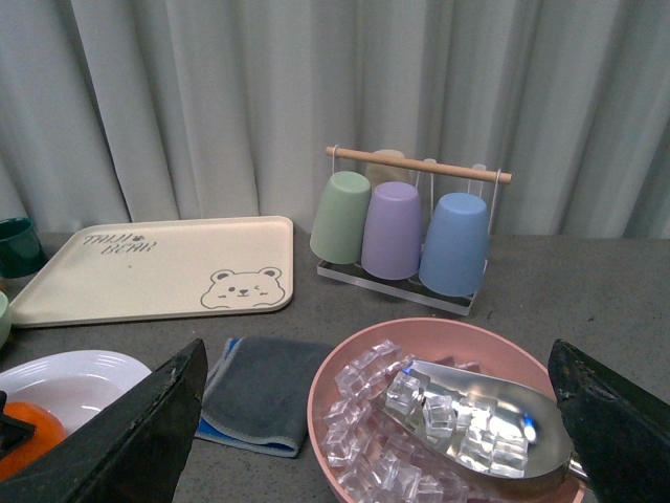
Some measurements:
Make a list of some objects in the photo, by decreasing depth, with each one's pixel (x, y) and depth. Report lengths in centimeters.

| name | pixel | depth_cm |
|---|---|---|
| beige cutting board | [205, 267] | 65.1 |
| green cup | [22, 254] | 63.6 |
| cup drying rack | [411, 288] | 57.8 |
| green cup | [337, 233] | 54.9 |
| purple cup | [392, 245] | 51.4 |
| green cup | [5, 313] | 49.4 |
| blue cup | [455, 245] | 47.5 |
| white plate | [74, 386] | 43.1 |
| dark gray cloth | [255, 396] | 42.5 |
| pink bowl | [426, 339] | 39.5 |
| clear ice cube | [351, 383] | 36.2 |
| orange round object | [49, 432] | 35.5 |
| clear ice cube | [403, 393] | 34.6 |
| clear ice cube | [439, 414] | 32.4 |
| clear ice cube | [476, 411] | 32.2 |
| clear ice cube | [338, 443] | 32.0 |
| clear ice cube | [476, 445] | 29.9 |
| clear ice cube | [509, 459] | 28.5 |

